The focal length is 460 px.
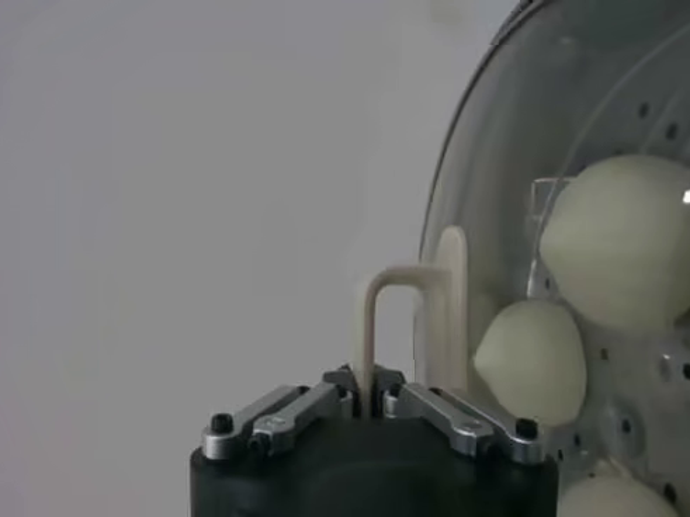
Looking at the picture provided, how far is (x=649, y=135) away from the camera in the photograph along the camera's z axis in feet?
0.717

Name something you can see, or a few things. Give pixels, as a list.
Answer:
- handle (366, 323)

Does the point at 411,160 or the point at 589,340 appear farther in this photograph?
the point at 411,160

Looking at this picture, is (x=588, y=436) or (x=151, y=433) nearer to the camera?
(x=588, y=436)

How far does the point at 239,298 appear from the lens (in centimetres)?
51.3

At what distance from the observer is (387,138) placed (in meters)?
0.510

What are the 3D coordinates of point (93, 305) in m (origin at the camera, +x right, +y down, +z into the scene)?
(-0.274, 0.051, 0.500)

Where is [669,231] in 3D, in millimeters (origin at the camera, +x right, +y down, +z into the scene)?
(126, -11, 178)

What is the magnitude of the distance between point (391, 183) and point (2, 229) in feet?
1.386

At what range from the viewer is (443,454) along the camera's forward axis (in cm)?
14.7

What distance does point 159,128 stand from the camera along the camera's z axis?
496 millimetres

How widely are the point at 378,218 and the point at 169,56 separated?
0.284 meters

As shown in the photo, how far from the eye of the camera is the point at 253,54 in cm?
49.8

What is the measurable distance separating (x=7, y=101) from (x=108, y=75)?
4.33 inches

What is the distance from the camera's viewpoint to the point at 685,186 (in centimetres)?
18.9

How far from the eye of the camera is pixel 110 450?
50.5 cm

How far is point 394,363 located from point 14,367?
0.414 metres
